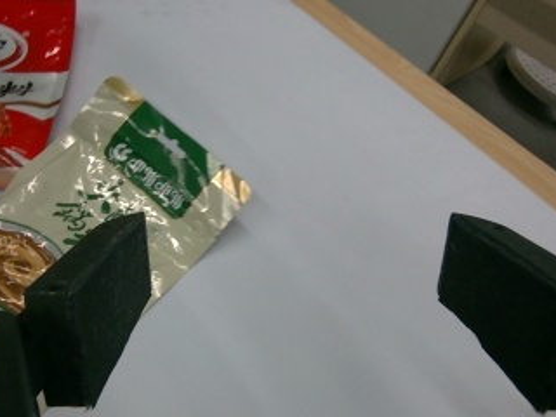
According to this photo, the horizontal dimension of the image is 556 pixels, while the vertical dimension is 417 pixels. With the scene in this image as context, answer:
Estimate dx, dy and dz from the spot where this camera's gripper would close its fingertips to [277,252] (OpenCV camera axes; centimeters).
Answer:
(-0.5, 2.4, 14.9)

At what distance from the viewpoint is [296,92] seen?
0.368 meters

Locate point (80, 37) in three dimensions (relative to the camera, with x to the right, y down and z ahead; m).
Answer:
(-0.188, -0.163, 0.349)

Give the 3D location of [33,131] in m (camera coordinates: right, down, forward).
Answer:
(-0.170, -0.054, 0.254)

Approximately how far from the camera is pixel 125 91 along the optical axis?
0.831 feet

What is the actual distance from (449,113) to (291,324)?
32.8 cm

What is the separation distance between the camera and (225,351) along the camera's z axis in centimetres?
21.7

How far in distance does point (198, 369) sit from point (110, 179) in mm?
135

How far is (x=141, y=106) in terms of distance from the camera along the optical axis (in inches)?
9.99

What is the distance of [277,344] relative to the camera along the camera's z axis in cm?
22.6

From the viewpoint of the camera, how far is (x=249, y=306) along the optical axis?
0.235 metres

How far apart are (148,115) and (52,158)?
0.068 metres

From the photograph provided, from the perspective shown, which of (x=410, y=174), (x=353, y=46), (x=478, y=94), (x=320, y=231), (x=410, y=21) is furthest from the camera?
(x=478, y=94)

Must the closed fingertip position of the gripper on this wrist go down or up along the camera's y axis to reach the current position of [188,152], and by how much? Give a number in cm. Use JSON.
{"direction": "up", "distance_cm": 4.4}

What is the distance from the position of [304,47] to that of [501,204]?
252 millimetres

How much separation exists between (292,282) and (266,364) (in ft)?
0.181

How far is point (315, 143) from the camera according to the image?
1.090 ft

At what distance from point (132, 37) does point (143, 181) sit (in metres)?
0.195

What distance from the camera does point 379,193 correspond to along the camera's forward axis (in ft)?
1.031

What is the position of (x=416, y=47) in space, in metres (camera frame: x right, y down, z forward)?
(0.519, -0.605, 1.437)

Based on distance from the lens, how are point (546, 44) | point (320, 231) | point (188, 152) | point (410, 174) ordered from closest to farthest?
point (188, 152) < point (320, 231) < point (410, 174) < point (546, 44)

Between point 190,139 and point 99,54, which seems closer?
point 190,139

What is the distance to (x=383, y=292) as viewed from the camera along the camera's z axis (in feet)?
0.860

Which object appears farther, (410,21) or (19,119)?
(410,21)

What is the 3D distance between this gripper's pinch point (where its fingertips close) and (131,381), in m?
0.145

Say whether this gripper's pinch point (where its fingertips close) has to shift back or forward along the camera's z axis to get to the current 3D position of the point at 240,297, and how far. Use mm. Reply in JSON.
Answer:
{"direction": "forward", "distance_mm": 124}

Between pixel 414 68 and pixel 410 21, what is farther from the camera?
pixel 410 21
